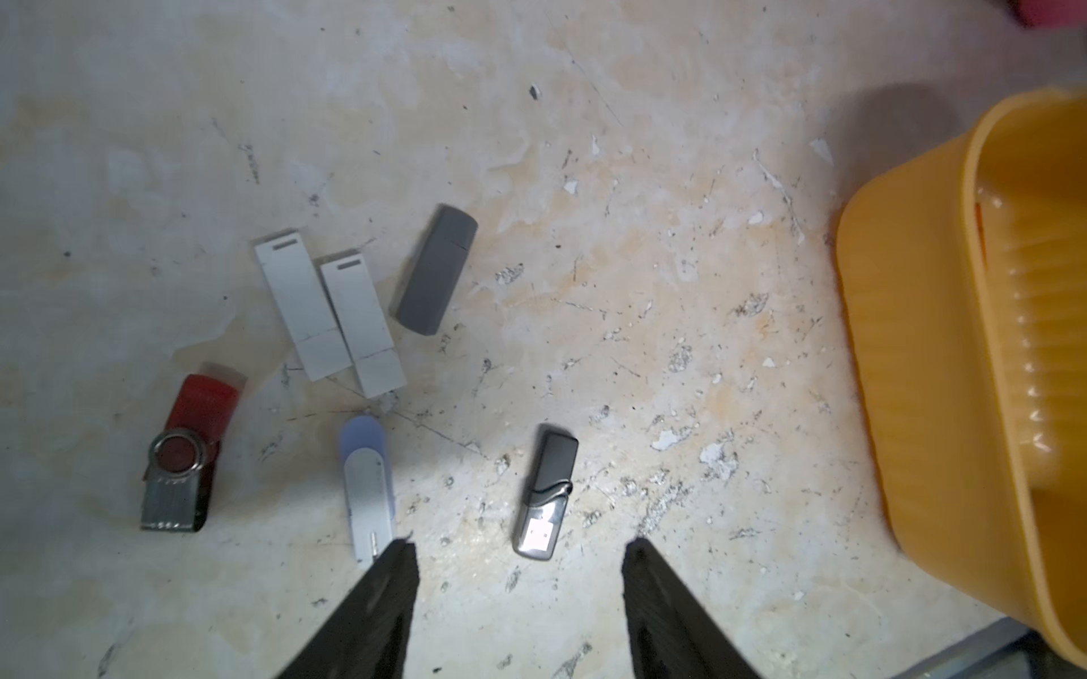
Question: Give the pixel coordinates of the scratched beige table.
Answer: (587, 176)

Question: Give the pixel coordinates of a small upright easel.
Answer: I can't tell, because I don't see any small upright easel.

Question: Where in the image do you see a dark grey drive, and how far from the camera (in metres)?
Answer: (544, 490), 0.17 m

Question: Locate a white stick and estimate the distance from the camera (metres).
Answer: (304, 306), 0.16 m

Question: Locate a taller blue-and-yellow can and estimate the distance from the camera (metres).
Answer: I can't find the taller blue-and-yellow can in this picture.

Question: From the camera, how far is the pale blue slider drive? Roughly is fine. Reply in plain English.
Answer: Its depth is about 0.16 m.

